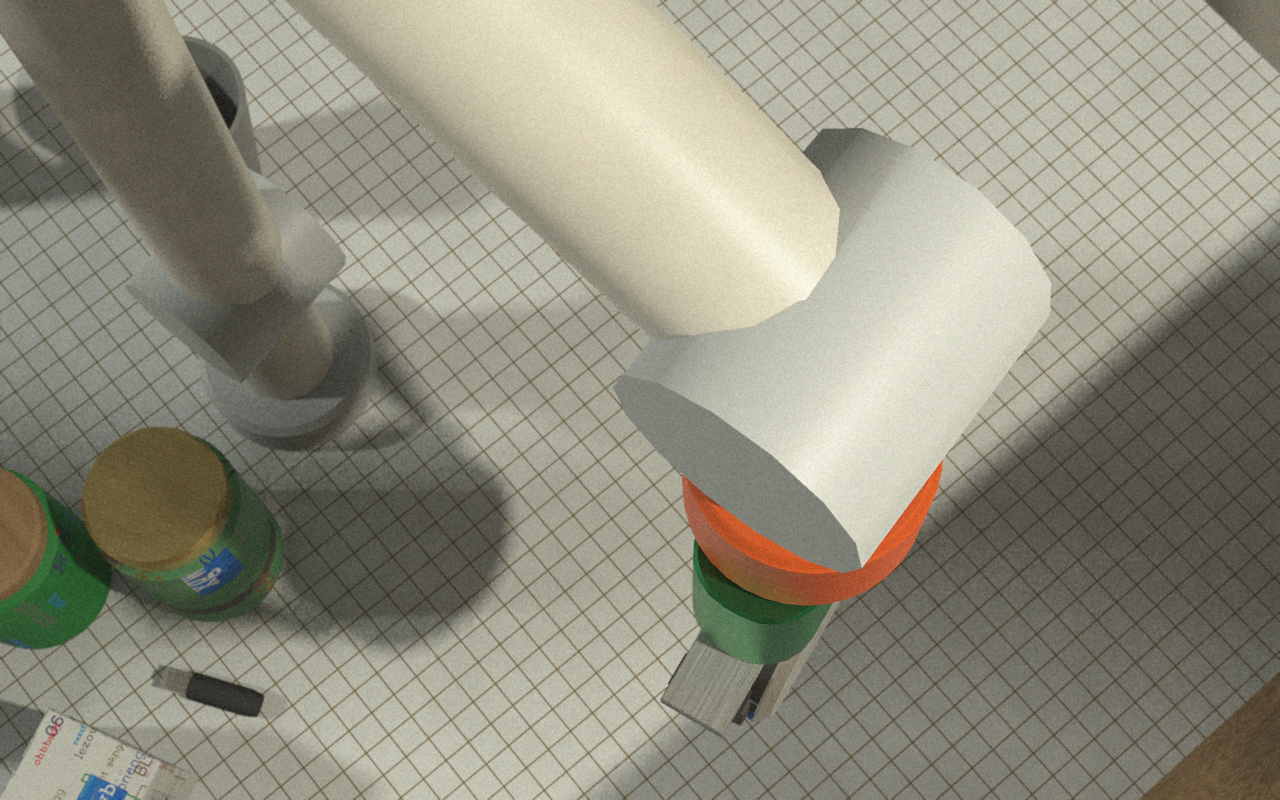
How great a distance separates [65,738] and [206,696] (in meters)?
0.088

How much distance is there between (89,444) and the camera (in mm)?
1002

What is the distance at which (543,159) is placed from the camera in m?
0.380

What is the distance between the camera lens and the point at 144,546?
846mm

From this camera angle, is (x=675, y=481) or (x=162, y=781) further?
(x=675, y=481)

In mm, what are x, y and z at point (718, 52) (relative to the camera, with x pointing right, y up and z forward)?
(46, 204, 1071)

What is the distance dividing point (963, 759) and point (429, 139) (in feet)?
1.502

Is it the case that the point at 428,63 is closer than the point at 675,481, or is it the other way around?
the point at 428,63

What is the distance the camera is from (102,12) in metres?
0.591

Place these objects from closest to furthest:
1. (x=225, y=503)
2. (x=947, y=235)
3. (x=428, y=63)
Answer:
(x=428, y=63) < (x=947, y=235) < (x=225, y=503)

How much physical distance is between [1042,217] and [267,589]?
0.479 metres

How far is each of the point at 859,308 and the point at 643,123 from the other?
0.202ft

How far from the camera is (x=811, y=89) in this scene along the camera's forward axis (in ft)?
3.491

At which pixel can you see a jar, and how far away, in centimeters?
[182,524], 84.9 centimeters

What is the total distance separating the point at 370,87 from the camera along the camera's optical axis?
106.5cm

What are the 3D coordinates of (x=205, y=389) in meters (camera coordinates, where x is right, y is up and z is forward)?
(-0.233, 0.006, 0.978)

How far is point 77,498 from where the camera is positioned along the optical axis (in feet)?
3.257

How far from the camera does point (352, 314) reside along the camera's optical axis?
0.986 m
